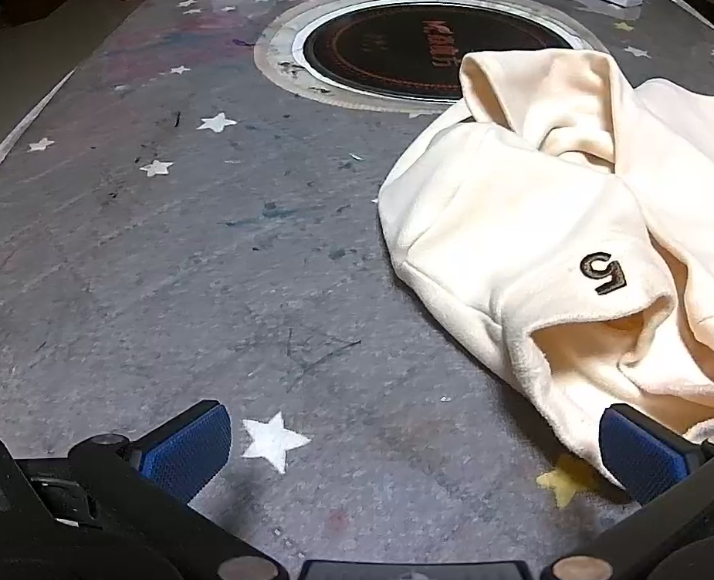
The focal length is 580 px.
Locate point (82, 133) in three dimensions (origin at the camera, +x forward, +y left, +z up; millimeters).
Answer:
(377, 205, 112)

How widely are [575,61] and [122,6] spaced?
3.268 m

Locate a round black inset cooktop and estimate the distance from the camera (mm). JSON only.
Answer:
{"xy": [405, 53], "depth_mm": 453}

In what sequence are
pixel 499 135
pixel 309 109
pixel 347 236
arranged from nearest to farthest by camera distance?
1. pixel 499 135
2. pixel 347 236
3. pixel 309 109

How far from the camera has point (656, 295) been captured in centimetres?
17.4

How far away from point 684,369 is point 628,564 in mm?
164

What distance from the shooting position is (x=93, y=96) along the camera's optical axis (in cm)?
41.9

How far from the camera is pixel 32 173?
1.122ft

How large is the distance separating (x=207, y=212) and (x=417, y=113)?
0.512 ft

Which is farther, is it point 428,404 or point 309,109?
point 309,109

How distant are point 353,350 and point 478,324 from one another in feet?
0.167

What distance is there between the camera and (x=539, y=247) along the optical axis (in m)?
0.210

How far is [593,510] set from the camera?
0.566 feet

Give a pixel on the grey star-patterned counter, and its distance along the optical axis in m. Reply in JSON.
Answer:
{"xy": [119, 249], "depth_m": 0.280}

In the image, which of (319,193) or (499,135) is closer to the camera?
(499,135)

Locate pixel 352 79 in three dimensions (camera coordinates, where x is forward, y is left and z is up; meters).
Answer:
(0.415, 0.006, 0.160)

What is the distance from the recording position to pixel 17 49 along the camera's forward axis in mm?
2554

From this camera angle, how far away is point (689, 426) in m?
0.172

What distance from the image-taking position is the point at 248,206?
0.298 metres
